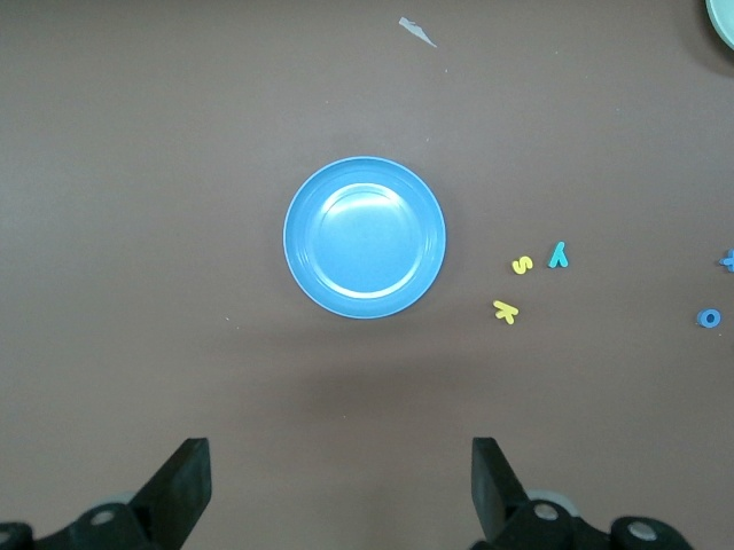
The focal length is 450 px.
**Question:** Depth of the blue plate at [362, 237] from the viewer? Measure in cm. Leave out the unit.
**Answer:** 55.9

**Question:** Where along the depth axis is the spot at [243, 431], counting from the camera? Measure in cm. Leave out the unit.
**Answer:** 59.9

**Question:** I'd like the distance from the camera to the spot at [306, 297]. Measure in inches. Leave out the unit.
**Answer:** 22.7

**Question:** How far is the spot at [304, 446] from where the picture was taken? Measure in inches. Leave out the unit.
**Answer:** 23.7

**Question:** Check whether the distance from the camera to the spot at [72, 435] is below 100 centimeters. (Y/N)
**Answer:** Y

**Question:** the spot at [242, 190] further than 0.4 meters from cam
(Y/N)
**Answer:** Y

